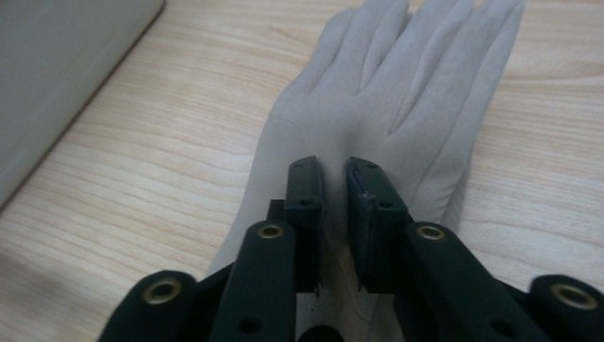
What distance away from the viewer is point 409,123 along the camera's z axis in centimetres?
9.2

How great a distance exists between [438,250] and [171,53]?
212 millimetres

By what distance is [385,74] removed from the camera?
10.0 centimetres

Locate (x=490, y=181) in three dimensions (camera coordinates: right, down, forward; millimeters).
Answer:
(83, 5, 136)

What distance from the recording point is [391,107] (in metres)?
0.096

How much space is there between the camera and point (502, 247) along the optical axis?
0.400 ft

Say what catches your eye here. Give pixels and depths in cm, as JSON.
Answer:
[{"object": "beige glove", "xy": [371, 93], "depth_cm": 9.9}]

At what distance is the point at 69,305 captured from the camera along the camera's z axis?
0.452 feet

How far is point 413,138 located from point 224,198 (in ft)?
0.314

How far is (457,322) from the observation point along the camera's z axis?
4.6 cm

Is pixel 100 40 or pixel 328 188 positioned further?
pixel 100 40

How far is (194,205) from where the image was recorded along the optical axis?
15.2 centimetres

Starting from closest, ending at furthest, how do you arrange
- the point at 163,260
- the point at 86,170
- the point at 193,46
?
1. the point at 163,260
2. the point at 86,170
3. the point at 193,46

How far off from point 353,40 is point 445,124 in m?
0.054

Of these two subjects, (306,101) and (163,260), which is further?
(163,260)

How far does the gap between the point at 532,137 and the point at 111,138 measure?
0.730 ft

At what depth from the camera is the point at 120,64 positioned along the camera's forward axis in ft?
0.702

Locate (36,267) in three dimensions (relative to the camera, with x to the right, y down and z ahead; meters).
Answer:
(-0.129, 0.047, 0.149)
